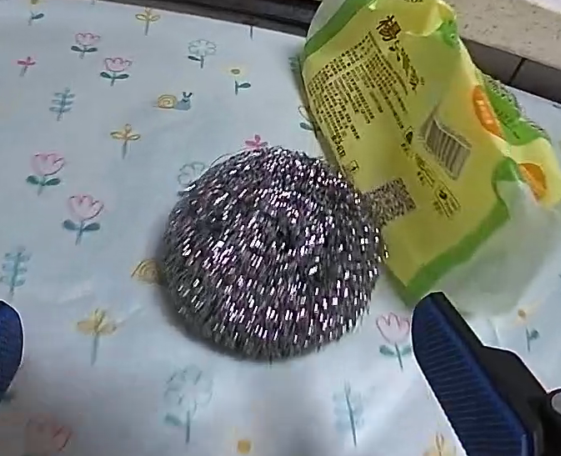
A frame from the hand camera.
Input: How far do you reckon the steel wool ball at x=269, y=250 is from the yellow-green snack bag at x=436, y=137?
Output: 7.6 cm
Input: Point x=368, y=326 and point x=286, y=2: how much farther off is the second one?
Output: 8.5 cm
Input: What distance is the yellow-green snack bag at x=436, y=137 from the camera at?
Output: 18.6 cm
Input: Determine whether point x=12, y=354 is positioned farther from the camera than the steel wool ball at x=269, y=250. Reply YES or NO.
Output: NO
